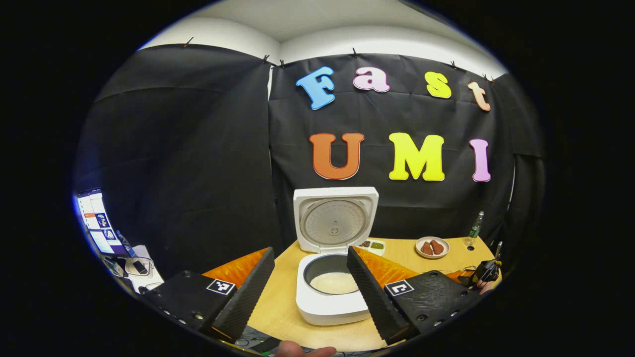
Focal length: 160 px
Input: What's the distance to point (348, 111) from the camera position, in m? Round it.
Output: 0.82 meters
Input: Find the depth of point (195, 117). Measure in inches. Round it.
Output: 21 inches
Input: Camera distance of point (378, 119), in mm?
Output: 771 millimeters
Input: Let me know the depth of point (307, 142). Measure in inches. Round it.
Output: 36 inches
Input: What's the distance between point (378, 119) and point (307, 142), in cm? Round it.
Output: 44 centimeters
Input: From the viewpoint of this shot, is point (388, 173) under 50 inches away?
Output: Yes
